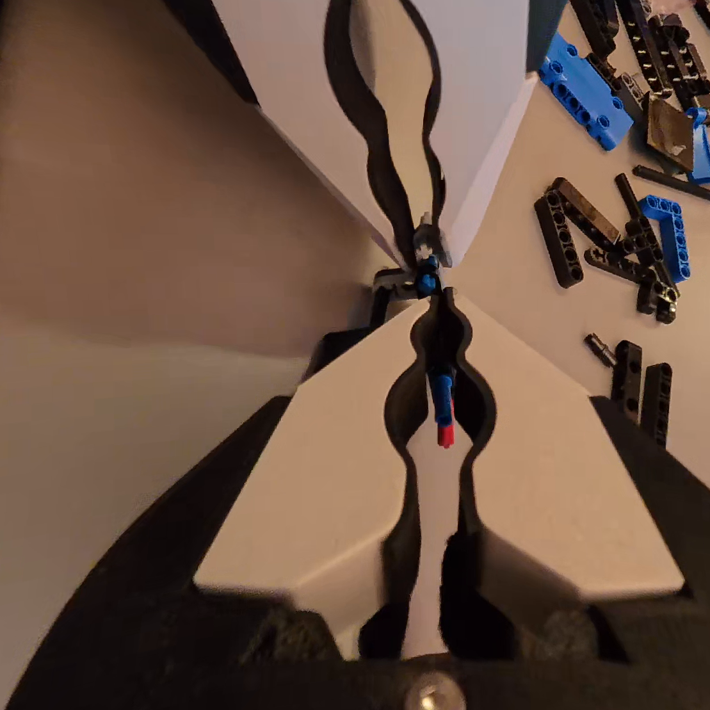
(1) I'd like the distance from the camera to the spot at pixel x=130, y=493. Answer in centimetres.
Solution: Approximately 14.2 cm.
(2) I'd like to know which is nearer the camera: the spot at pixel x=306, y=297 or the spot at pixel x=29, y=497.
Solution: Closer: the spot at pixel x=29, y=497
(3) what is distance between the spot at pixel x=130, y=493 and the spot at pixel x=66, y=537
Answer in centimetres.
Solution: I get 1.5 cm.
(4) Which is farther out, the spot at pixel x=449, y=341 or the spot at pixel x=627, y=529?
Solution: The spot at pixel x=449, y=341 is further away.
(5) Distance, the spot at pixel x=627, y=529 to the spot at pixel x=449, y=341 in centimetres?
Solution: I get 6.7 cm.
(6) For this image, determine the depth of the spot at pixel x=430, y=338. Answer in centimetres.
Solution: Around 12.2 cm.
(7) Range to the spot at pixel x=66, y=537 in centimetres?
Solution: Somewhere near 13.6 cm.
